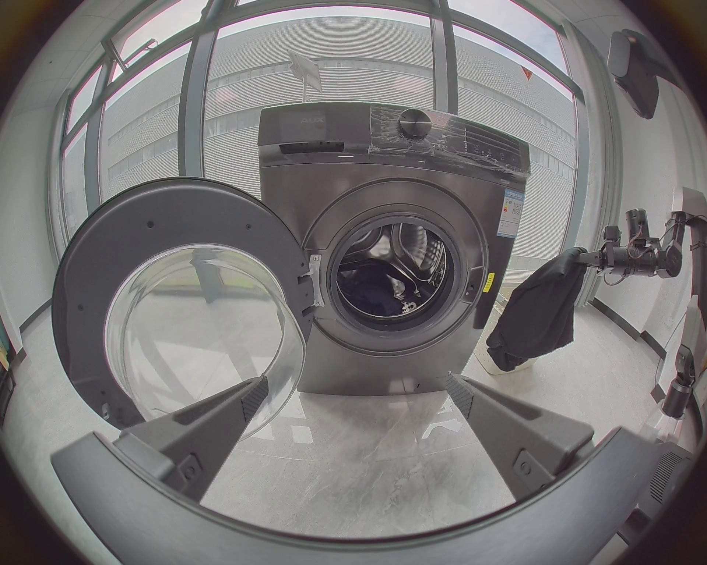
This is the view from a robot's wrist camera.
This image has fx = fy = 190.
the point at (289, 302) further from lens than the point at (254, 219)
Yes.
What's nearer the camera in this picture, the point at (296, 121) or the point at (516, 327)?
Of the two, the point at (296, 121) and the point at (516, 327), the one nearest the camera is the point at (296, 121).
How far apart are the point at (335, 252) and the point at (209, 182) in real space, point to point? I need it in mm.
Straight-line distance, the point at (335, 252) to the point at (209, 182): 268 millimetres.
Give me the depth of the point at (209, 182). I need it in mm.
Along the camera's viewing axis, the point at (209, 182) is 198 millimetres out.
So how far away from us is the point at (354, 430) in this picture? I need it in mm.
The camera depth at the point at (354, 430) is 531 millimetres.
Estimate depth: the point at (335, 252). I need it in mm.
The image puts the point at (335, 252) at a depth of 408 millimetres.
